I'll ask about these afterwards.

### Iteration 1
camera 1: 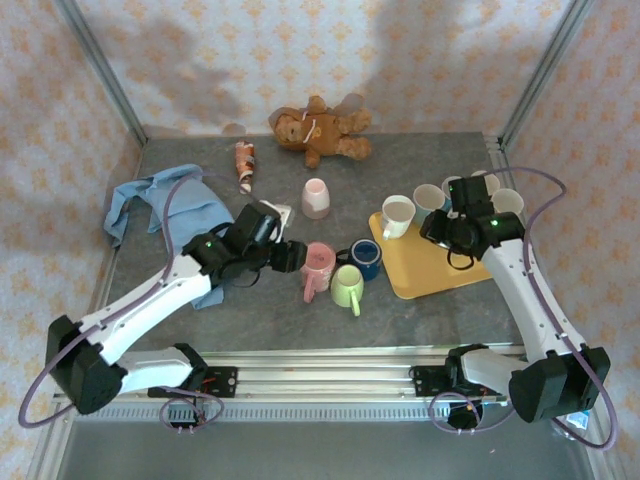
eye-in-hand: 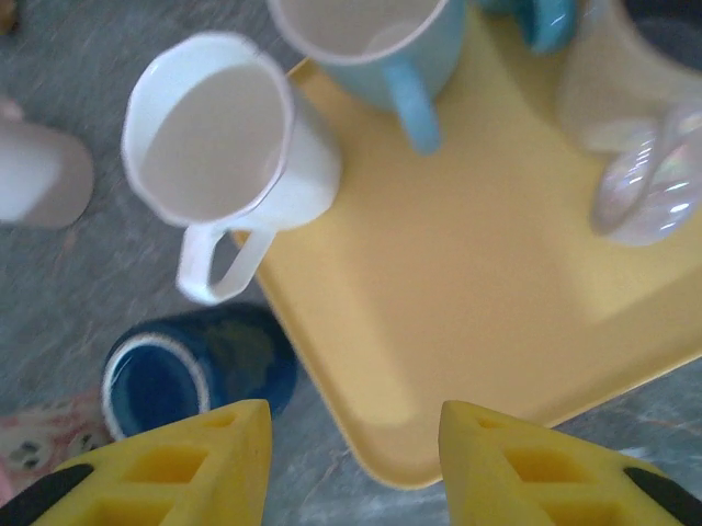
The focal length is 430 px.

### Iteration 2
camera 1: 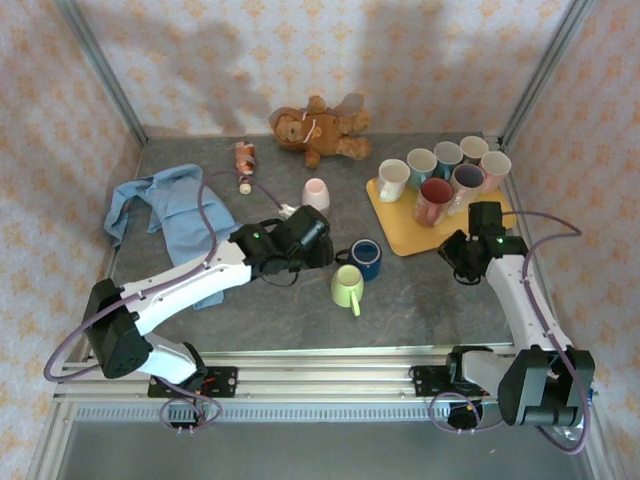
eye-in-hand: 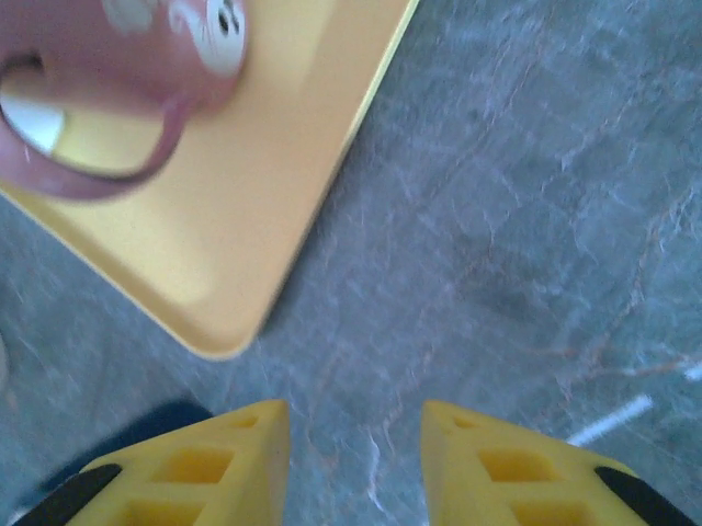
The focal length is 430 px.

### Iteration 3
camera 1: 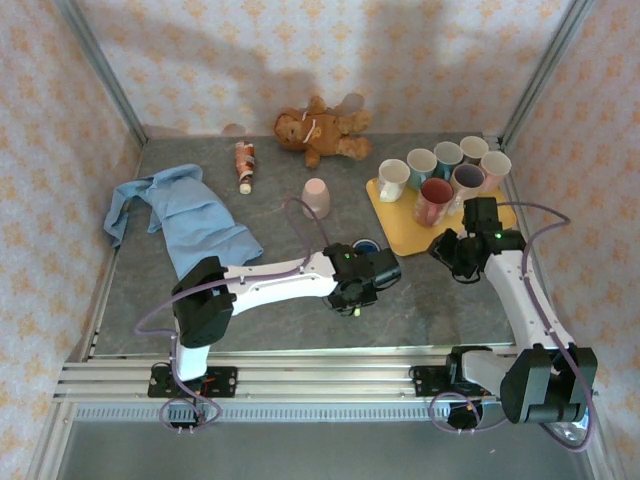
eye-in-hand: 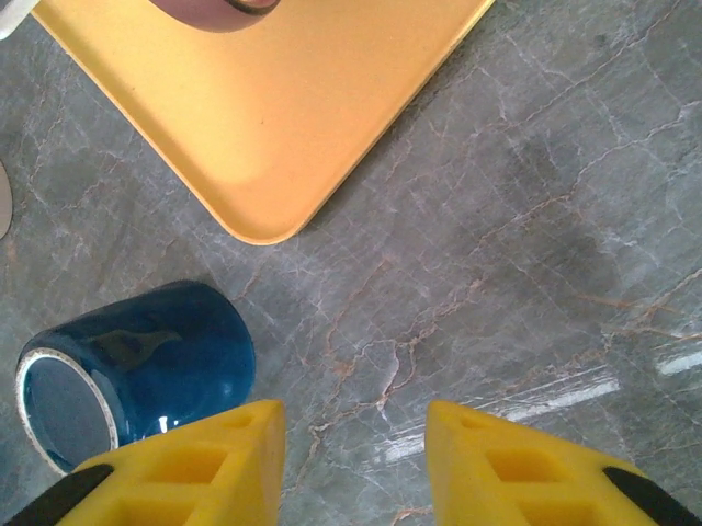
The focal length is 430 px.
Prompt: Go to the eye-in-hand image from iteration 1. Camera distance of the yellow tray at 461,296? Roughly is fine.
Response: It's about 26 cm away.

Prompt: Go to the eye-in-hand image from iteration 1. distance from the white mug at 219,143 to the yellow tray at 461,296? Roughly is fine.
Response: Best guess: 17 cm.

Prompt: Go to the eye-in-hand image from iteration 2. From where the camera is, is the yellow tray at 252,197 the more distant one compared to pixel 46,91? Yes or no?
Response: yes

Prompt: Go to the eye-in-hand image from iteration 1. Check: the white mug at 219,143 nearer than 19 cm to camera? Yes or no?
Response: no

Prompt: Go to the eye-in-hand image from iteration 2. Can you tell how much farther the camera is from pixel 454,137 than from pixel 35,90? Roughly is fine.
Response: It's 4 cm deeper.

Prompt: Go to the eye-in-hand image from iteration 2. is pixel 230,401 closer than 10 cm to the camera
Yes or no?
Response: no

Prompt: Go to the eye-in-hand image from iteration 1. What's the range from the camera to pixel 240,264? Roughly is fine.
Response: About 24 cm from the camera.

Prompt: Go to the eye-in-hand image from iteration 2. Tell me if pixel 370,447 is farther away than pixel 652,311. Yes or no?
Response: yes

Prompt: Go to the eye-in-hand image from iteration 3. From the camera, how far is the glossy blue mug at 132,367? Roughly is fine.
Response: 19 cm, roughly.

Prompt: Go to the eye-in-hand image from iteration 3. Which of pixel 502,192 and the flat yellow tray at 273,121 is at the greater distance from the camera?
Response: Probably the flat yellow tray at 273,121.

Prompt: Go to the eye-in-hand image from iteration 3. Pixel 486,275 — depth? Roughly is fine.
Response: Roughly 19 cm.

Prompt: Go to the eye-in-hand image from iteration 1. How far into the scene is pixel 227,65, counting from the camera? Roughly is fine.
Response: About 19 cm.

